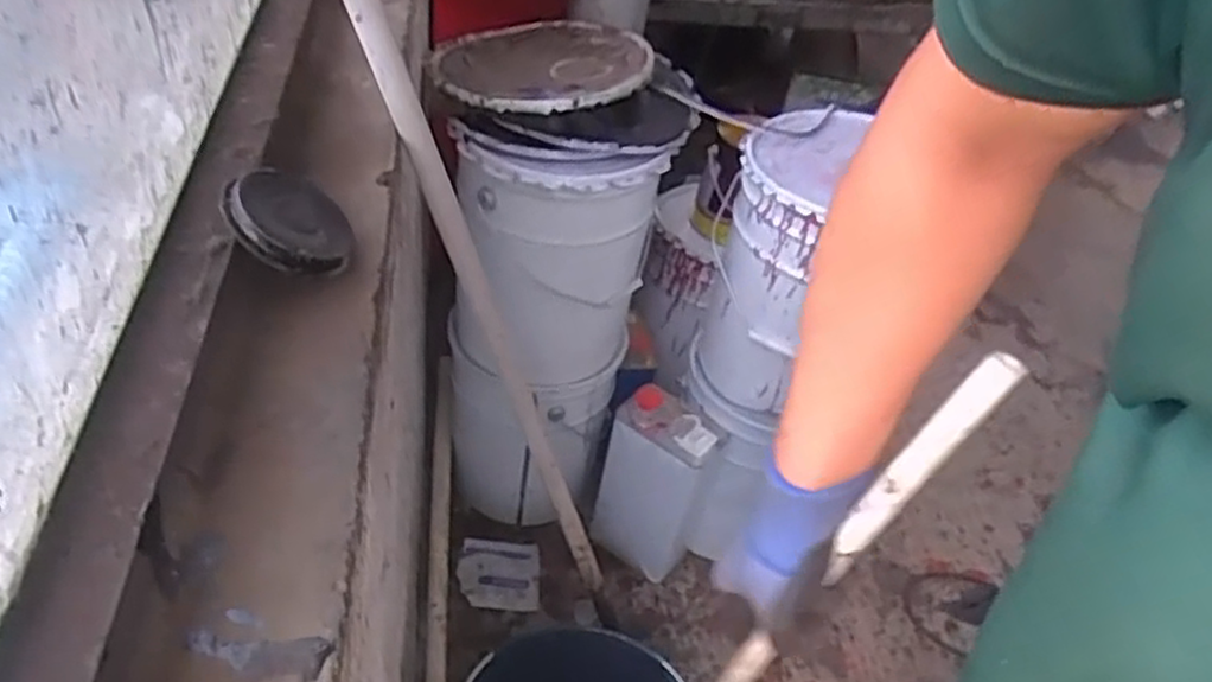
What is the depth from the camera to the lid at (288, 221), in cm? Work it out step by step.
Edges: (234, 179), (343, 270)
True span parallel to the image plane ≈ 9.2 cm
Span in the image = √((343 - 234)² + (270 - 179)²) = 142 px
Focal length ≈ 880 px
Depth = focal length × true span / span in the image = 880 × 9.2 / 142 = 57.0 cm
